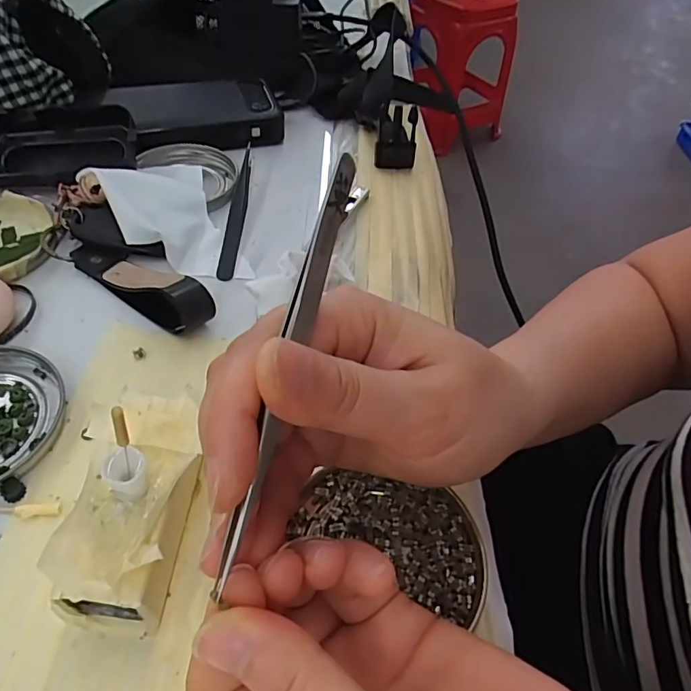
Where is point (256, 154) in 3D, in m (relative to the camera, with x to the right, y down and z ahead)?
(-0.071, -0.151, 0.395)

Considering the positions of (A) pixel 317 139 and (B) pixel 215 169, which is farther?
(A) pixel 317 139

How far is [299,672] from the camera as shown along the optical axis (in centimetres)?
12.2

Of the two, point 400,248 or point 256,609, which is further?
point 400,248

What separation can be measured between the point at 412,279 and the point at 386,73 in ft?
0.801

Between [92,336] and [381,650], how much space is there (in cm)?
20.6

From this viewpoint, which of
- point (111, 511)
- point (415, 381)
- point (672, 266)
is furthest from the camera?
point (672, 266)

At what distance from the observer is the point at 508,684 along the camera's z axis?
14.7cm

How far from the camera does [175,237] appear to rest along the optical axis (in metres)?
0.304

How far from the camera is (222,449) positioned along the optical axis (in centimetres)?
12.6

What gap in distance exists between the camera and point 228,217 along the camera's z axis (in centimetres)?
33.7

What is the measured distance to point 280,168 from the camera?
0.393 m

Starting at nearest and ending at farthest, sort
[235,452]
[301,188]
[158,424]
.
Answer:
[235,452] → [158,424] → [301,188]

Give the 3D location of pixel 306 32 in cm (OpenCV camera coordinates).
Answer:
(-3.9, -30.2, 48.6)

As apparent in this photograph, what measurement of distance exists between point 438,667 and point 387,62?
0.454m

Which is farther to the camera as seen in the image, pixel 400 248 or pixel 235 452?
pixel 400 248

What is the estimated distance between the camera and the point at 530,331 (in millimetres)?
277

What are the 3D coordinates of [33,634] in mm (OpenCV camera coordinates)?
(-112, 104, 179)

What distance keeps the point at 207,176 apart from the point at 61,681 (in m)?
0.310

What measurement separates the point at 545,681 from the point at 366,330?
11.1 centimetres

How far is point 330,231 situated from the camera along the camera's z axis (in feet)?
0.506

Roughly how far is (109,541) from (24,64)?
344mm

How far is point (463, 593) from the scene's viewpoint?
198 mm
